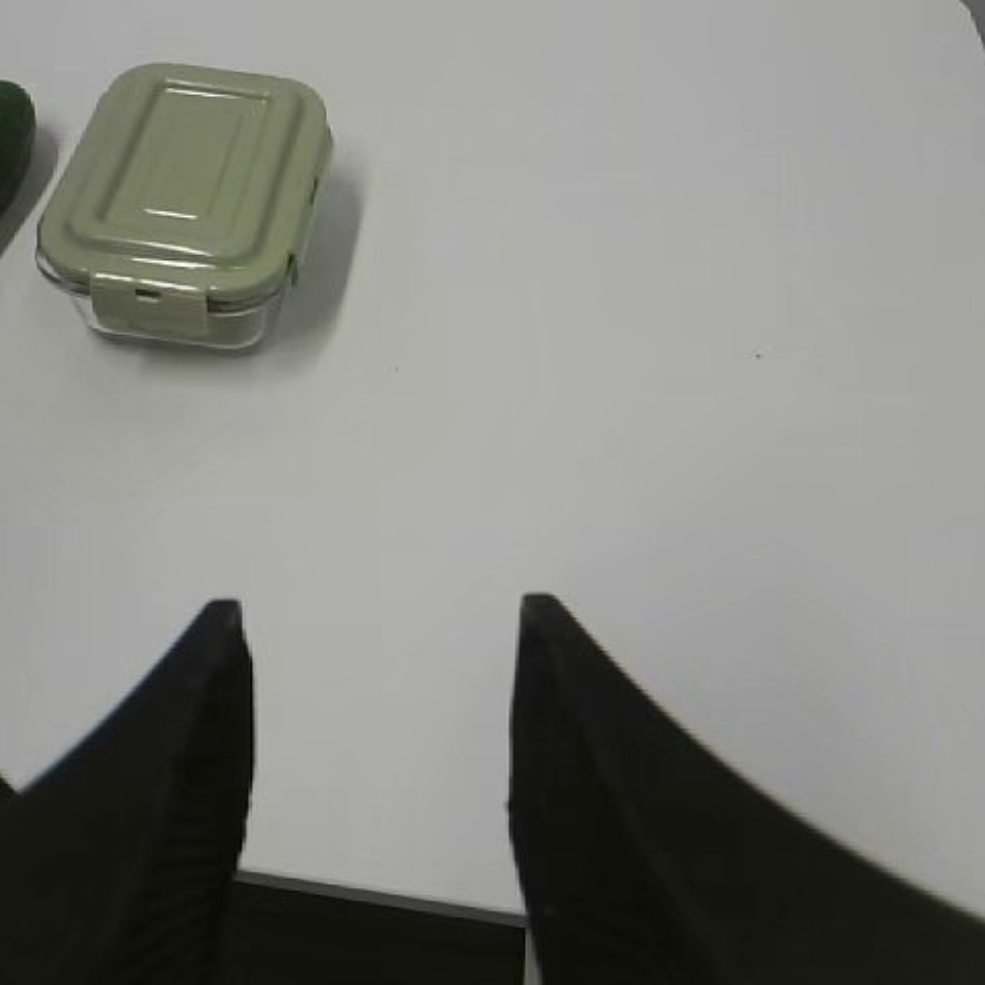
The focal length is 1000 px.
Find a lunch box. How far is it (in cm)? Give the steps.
Pixel: (187, 200)
Endpoints: (63, 172), (308, 233)
Size in the image = √((308 - 63)² + (233 - 172)²) = 252 px
Real size ≈ 10.6 cm
Distance = focal length · real size / size in the image = 1000 · 10.6 / 252 = 42.1 cm
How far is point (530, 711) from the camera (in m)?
0.102
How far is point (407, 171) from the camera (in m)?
0.510
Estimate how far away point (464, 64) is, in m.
0.562
